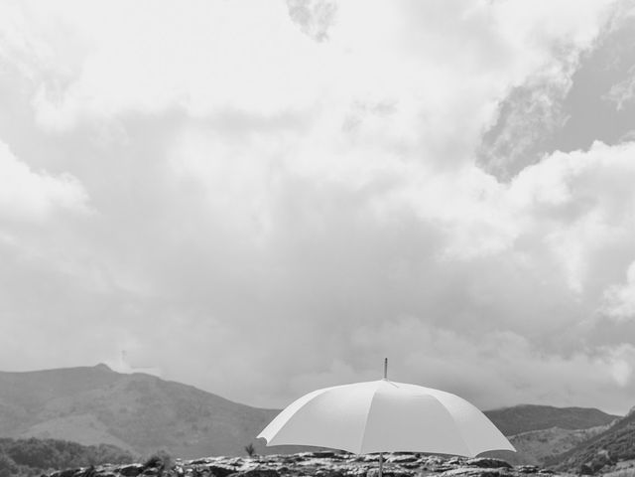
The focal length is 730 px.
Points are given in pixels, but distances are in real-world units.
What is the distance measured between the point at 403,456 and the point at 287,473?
7555 mm

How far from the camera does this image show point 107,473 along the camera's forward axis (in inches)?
1420

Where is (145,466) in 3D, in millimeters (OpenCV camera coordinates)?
(-8435, 11158, 35812)

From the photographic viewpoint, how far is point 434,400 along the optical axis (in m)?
14.0

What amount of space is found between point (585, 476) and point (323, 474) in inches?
438

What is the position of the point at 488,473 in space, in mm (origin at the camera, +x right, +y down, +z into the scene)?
(7187, 9853, 30688)

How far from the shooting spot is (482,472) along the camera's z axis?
3080 cm

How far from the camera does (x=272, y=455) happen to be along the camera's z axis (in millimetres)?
44375

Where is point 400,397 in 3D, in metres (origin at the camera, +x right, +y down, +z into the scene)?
(1.55, 2.98, 13.70)

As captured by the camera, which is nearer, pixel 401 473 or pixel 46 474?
pixel 401 473

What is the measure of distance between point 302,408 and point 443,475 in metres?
19.2

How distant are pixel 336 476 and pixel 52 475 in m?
14.7

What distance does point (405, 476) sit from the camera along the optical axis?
1223 inches

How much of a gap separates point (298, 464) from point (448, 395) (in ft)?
75.3

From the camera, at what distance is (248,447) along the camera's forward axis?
186 feet

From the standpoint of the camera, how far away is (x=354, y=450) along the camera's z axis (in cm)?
1294

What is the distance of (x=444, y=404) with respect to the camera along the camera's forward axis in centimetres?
1405

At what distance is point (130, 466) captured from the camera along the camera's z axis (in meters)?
36.3

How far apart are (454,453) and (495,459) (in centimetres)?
2514
